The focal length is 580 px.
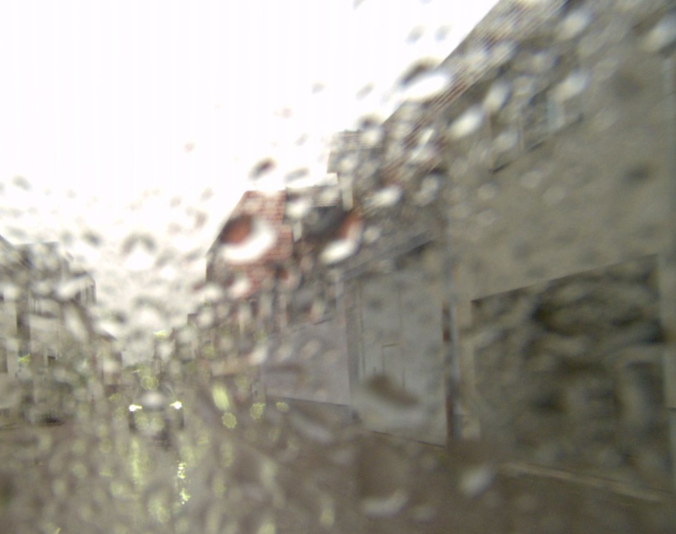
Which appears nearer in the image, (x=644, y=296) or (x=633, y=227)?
(x=633, y=227)

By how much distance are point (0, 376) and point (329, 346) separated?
12.6 m

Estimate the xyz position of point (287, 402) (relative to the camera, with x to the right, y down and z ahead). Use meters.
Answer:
(-1.66, 4.36, 19.15)

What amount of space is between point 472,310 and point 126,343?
1954 inches

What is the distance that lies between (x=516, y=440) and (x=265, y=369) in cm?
1355

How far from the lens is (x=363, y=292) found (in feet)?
47.0

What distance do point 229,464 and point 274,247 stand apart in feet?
55.1

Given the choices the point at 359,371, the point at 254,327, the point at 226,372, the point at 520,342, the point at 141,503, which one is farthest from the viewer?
the point at 226,372

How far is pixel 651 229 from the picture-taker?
21.8ft

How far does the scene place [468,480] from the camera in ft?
27.8

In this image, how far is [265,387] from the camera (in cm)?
2155

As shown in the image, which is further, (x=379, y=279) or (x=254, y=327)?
(x=254, y=327)

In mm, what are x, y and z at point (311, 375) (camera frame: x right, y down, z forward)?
(-775, 3008, 16713)

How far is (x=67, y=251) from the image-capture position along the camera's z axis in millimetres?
34019

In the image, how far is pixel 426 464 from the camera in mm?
9764

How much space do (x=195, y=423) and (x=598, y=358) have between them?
487 inches

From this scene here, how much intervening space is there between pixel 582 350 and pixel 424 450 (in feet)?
10.3

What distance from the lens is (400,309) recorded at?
40.6 feet

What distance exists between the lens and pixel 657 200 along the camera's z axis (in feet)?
21.8

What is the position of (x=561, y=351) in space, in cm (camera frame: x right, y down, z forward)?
(303, 130, 970)

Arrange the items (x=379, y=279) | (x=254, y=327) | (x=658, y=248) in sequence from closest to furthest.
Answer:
(x=658, y=248)
(x=379, y=279)
(x=254, y=327)

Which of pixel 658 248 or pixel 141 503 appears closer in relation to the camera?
pixel 658 248

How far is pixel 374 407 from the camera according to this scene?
1357cm
